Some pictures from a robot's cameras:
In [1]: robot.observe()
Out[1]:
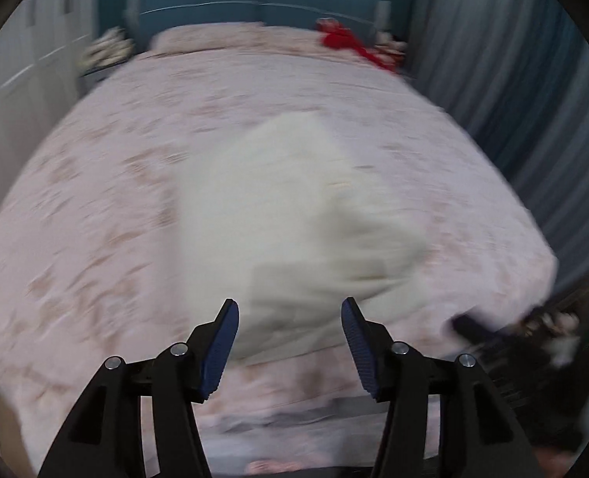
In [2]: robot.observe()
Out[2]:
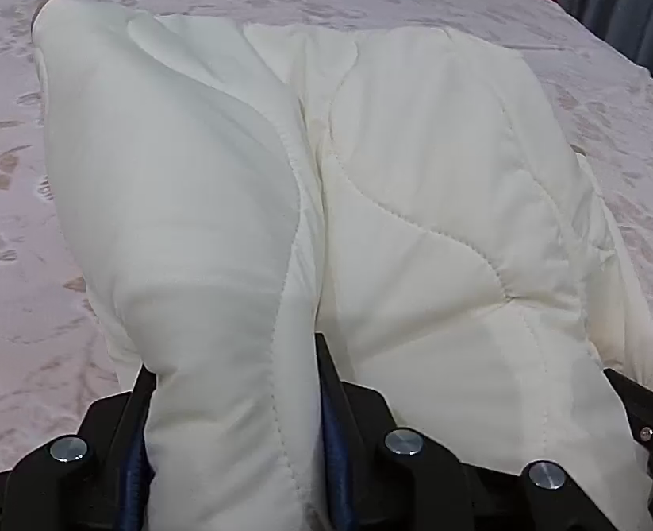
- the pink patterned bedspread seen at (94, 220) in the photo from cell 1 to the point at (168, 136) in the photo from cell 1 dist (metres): 0.255
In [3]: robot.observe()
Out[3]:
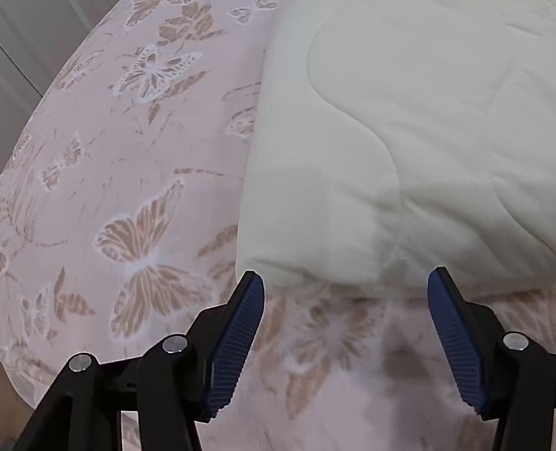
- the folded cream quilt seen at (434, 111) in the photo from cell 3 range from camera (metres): 0.131
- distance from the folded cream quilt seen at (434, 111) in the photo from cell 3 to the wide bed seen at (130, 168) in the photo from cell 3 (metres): 0.279
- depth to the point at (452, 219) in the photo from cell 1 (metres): 0.412
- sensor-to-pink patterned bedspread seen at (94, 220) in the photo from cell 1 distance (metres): 0.290
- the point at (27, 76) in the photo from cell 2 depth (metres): 0.605
